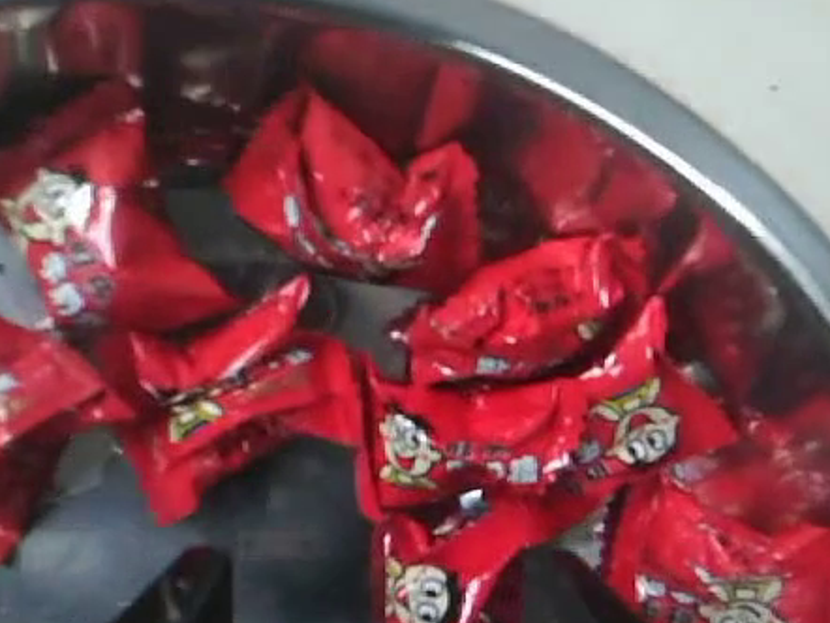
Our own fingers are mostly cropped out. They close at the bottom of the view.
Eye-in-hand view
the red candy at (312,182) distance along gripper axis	1.2 inches
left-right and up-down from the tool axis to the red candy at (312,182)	left: 0.4 inches; up: 2.0 inches
